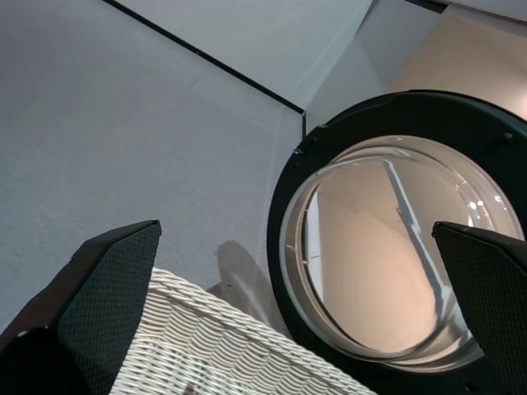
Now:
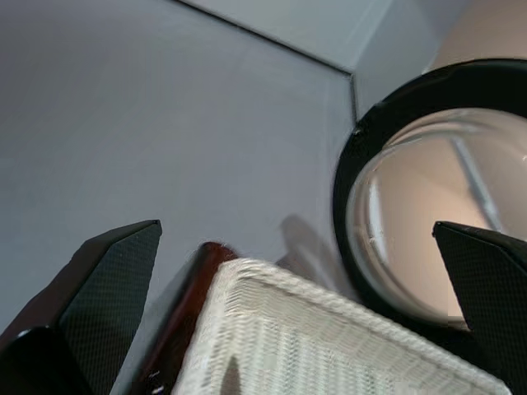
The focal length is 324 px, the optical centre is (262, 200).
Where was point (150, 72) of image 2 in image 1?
[96, 79]
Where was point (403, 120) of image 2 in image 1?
[343, 144]
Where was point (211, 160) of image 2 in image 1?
[149, 175]
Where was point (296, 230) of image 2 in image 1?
[233, 257]
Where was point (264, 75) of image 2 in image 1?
[218, 100]
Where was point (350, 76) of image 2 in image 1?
[302, 113]
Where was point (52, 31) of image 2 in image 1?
out of view
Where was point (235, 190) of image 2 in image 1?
[171, 209]
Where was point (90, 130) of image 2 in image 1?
[12, 126]
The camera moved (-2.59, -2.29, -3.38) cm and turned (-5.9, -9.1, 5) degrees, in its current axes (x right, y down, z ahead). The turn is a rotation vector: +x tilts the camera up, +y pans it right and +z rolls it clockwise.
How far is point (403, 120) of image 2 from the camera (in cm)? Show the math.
Same point in image 1: (343, 144)
Lens distortion: small
Without the rotation = (343, 144) rotated by (5.9, 9.1, -5) degrees = (396, 95)
Disparity in y = 95 - 120 = -25 px
Pixels from centre = 95 - 200 = -105 px
Depth = (focal length · move down - pixels from centre · move ahead) / disparity = (324 · (-2.29) - (-105) · (-3.38)) / (-25) = (-741.96 - 354.9) / (-25) = -1096.86 / (-25) = 43.9 cm
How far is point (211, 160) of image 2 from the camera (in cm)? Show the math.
Same point in image 1: (149, 175)
Lens distortion: small
Without the rotation = (149, 175) rotated by (5.9, 9.1, -5) degrees = (200, 150)
Disparity in x = 200 - 211 = -11 px
Pixels from centre = 200 - 262 = -62 px
Depth = (focal length · move right - pixels from centre · move ahead) / disparity = (324 · (-2.59) - (-62) · (-3.38)) / (-11) = (-839.16 - 209.56) / (-11) = -1048.72 / (-11) = 95.3 cm
